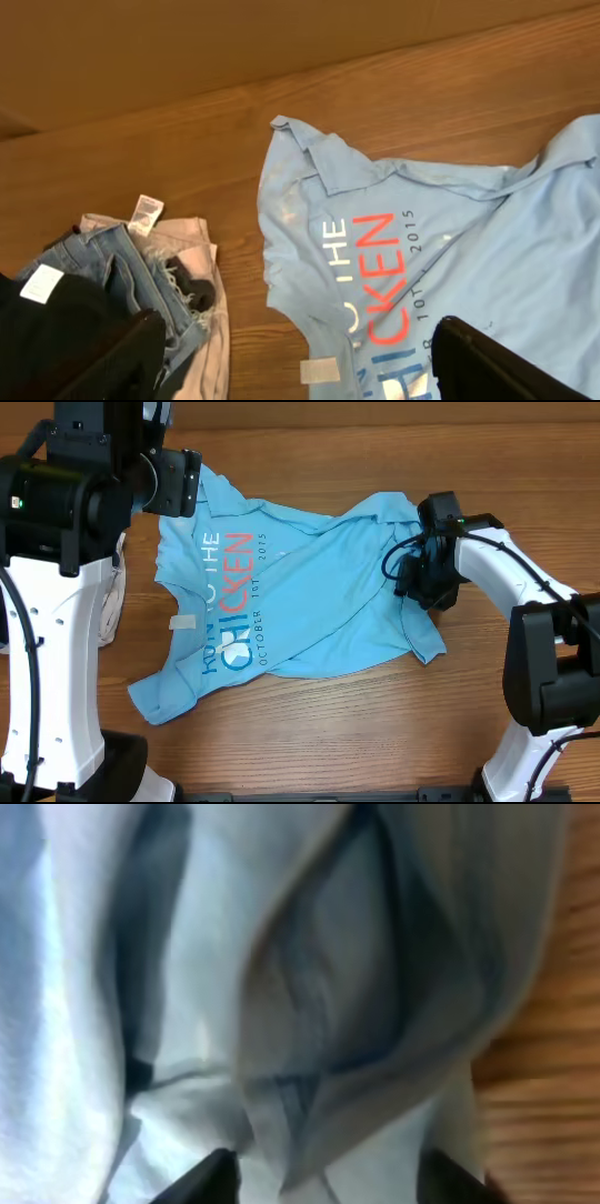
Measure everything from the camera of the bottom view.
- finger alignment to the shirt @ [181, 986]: 0.04 m to the left, 0.03 m up
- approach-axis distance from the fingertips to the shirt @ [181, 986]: 0.04 m
